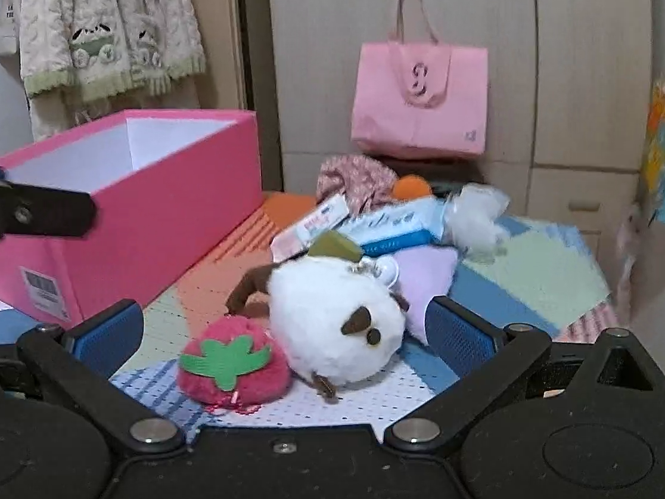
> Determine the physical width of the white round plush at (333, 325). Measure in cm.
7.2 centimetres
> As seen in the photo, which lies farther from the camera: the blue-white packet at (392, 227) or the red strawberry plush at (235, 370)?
The blue-white packet
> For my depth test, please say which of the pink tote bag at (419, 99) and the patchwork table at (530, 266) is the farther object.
The pink tote bag
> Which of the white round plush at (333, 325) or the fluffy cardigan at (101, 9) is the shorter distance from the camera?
The white round plush
